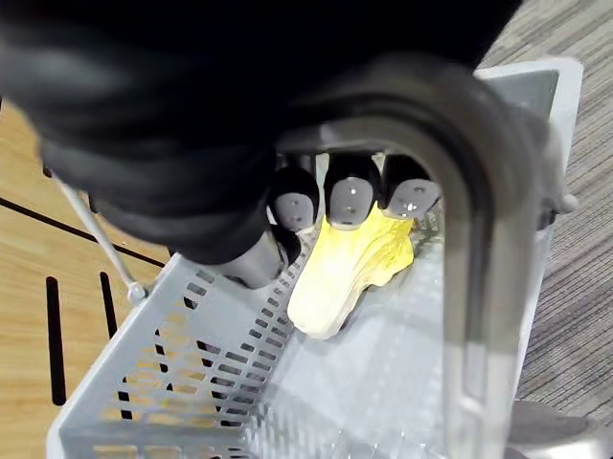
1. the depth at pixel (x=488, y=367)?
Pixel (x=488, y=367) sits about 2.5 inches away.
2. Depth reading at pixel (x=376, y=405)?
It's 11.2 inches away.
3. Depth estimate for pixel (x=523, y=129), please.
I'd say 2.0 inches.
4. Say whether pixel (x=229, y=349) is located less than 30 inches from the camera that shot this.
Yep.
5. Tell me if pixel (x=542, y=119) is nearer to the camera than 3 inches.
Nope.
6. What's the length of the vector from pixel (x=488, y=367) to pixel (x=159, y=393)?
Best guess: 10.9 inches.
